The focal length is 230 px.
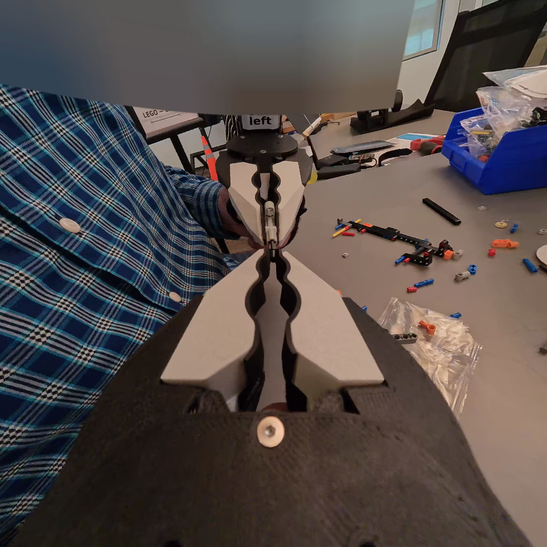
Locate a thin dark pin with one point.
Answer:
(271, 251)

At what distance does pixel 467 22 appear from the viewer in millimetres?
969

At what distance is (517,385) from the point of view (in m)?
0.189

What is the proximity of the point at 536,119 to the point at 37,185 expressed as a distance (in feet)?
1.959

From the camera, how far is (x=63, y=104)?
0.535ft

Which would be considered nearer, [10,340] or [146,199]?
[10,340]

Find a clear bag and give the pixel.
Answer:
[429,334]

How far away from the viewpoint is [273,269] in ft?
1.281

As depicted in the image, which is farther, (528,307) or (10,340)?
(528,307)

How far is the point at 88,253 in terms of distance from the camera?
0.148 meters

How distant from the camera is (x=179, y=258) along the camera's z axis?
9.67 inches

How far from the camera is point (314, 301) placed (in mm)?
91

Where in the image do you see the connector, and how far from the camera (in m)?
(269, 220), 0.162 m

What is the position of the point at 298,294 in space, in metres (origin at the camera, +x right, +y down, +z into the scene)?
(0.010, 0.009, 0.095)

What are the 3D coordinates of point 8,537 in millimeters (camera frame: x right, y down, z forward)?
(-139, 138, 120)

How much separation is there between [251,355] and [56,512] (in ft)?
0.155

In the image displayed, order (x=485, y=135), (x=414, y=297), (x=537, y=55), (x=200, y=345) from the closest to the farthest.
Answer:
(x=200, y=345), (x=414, y=297), (x=485, y=135), (x=537, y=55)

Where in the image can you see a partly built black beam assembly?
[399,236]

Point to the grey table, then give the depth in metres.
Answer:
[385,201], 0.485 metres

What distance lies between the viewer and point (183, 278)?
23.6cm

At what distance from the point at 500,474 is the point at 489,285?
19.4cm
